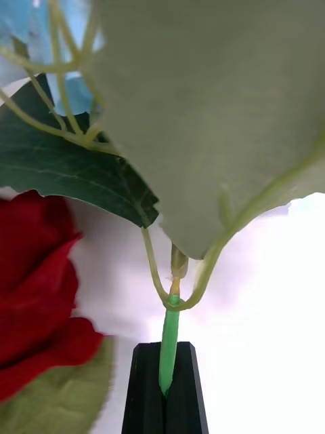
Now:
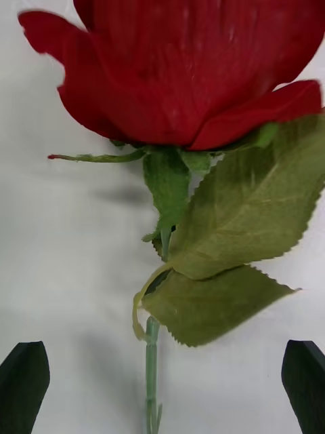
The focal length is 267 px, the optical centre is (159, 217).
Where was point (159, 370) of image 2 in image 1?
out of view
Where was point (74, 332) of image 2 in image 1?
out of view
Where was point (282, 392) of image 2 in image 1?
out of view
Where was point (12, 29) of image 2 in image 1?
out of view
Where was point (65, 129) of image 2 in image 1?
out of view
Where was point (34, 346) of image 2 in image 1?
on the gripper
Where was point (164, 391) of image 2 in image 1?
out of view
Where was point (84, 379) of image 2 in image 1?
out of view
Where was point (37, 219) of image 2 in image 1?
out of view
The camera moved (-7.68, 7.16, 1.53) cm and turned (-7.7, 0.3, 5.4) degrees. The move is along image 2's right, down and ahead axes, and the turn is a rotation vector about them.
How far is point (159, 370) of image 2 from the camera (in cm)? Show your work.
In image 1: out of view, so can't triangulate
Depth ~ 14.2 cm
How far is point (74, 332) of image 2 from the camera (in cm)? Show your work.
In image 1: out of view, so can't triangulate
Depth ~ 14.2 cm
